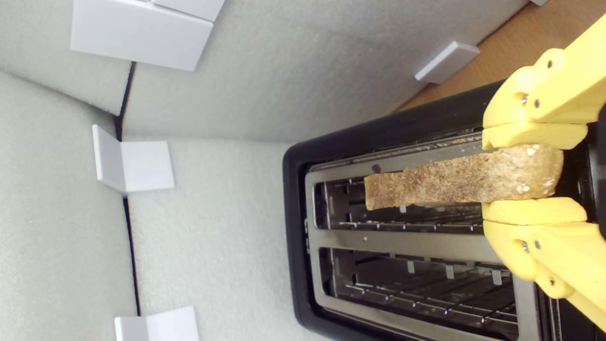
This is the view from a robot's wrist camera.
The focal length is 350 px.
* **the spot at <402, 306> depth (from camera) (centimetres):** 33.6
* **the spot at <200, 123> vs the spot at <278, 159> farther:** spot at <278, 159>
* **nearer of the spot at <43, 63> and the spot at <423, 135>:** spot at <423, 135>
